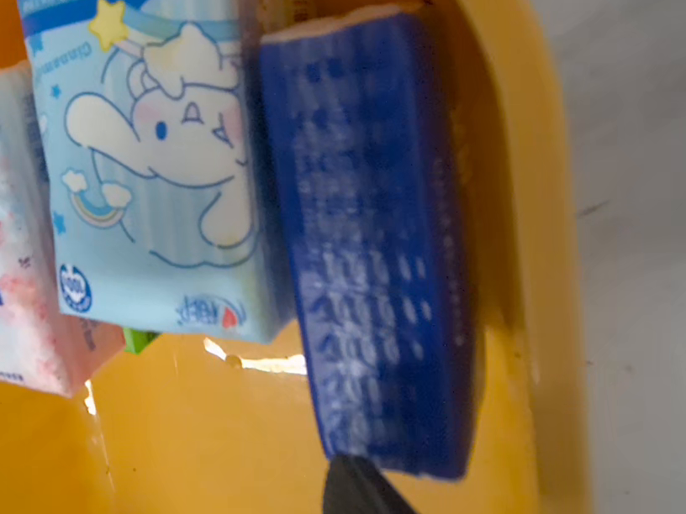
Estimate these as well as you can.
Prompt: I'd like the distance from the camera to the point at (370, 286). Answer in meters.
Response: 0.102 m

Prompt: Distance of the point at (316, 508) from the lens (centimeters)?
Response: 19.1 cm

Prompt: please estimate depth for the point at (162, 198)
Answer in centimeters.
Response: 10.1 cm

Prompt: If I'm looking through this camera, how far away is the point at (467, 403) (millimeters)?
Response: 108 mm

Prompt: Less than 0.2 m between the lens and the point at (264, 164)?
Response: Yes

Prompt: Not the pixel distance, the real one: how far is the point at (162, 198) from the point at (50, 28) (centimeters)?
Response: 4.0 cm

